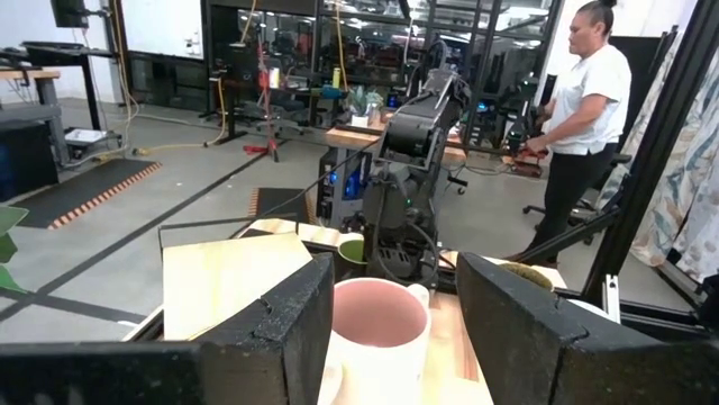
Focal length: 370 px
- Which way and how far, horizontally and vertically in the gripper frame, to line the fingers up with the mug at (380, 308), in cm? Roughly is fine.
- right 1 cm, then down 16 cm
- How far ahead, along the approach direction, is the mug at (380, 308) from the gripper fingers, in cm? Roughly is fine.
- 20 cm
